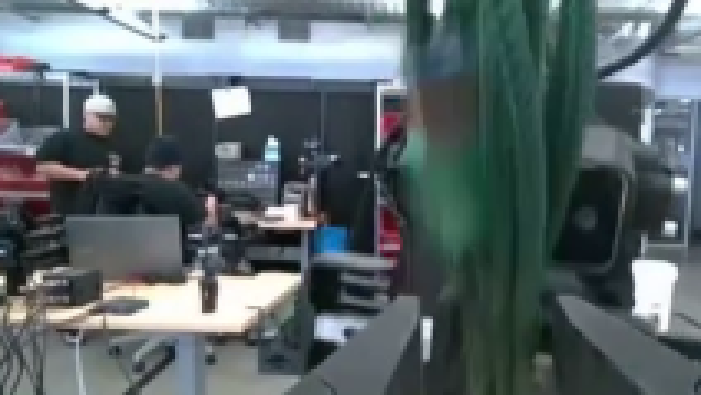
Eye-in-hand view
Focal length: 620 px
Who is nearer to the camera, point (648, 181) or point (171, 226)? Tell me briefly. From the camera's viewpoint, the closer of point (648, 181) and point (171, 226) is point (648, 181).
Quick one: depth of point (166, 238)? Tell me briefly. Point (166, 238) appears at a camera distance of 7.7 ft.
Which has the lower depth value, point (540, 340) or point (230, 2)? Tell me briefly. Checking point (540, 340) against point (230, 2), the one with less depth is point (540, 340).
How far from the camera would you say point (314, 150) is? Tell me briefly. Seen from the camera, point (314, 150) lies at a depth of 16.1 ft.
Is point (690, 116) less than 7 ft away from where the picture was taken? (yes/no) no
